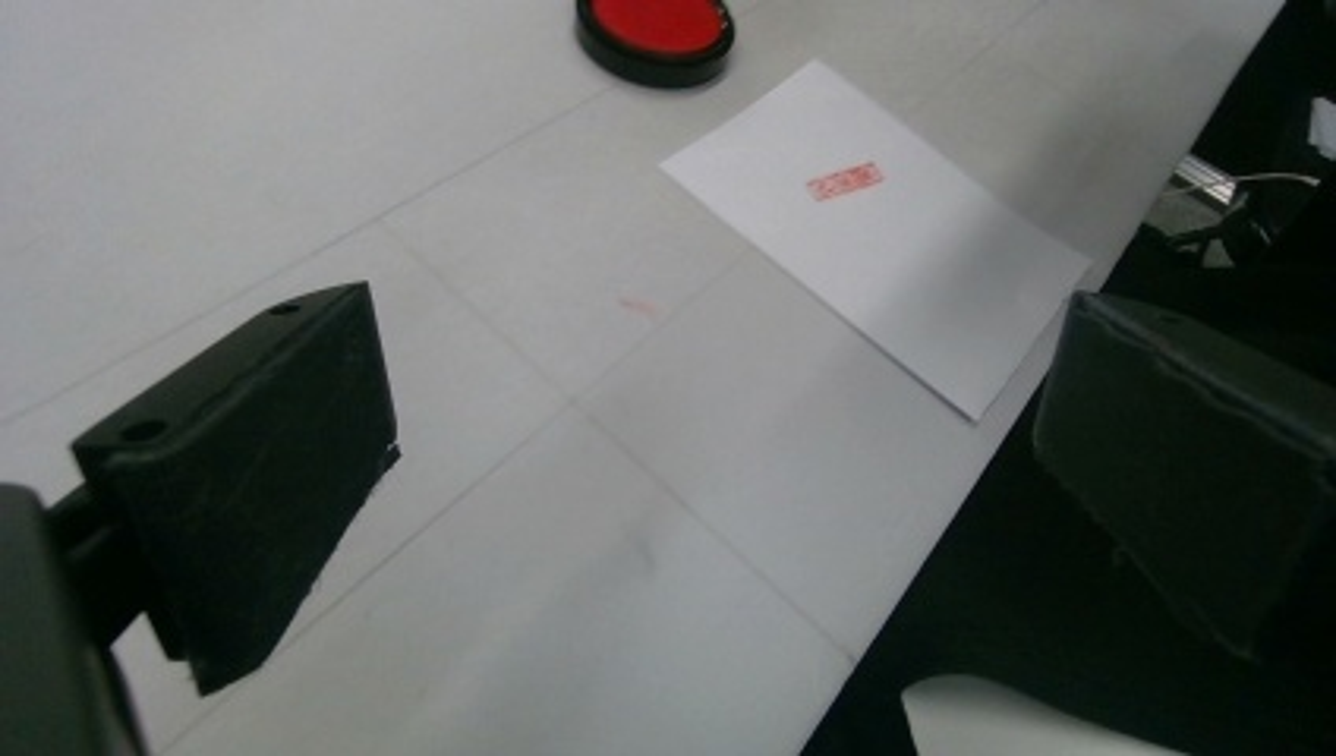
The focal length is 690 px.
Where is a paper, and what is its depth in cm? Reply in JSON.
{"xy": [934, 269], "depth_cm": 26.2}
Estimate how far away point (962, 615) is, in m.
0.21
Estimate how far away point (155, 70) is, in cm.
23.6
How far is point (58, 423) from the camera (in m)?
0.17
